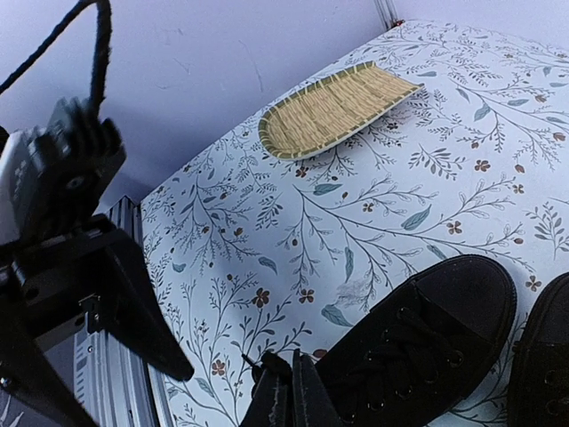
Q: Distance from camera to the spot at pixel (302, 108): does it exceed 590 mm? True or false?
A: False
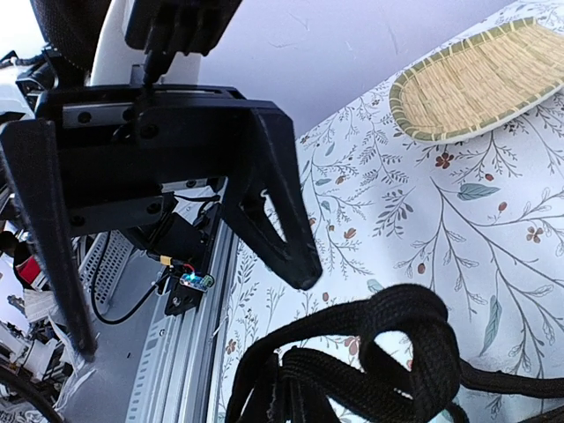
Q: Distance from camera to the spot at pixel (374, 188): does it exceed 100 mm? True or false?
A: True
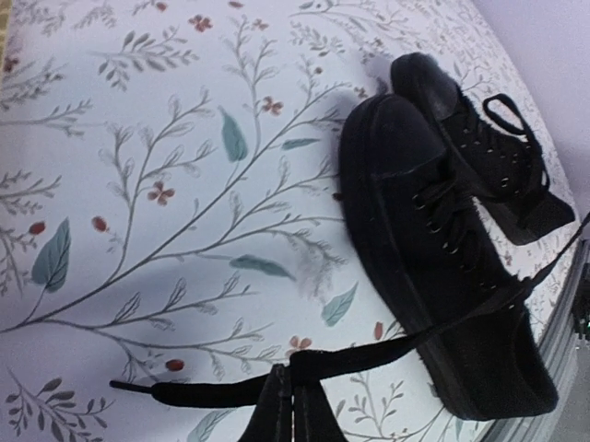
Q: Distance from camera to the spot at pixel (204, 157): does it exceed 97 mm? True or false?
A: True
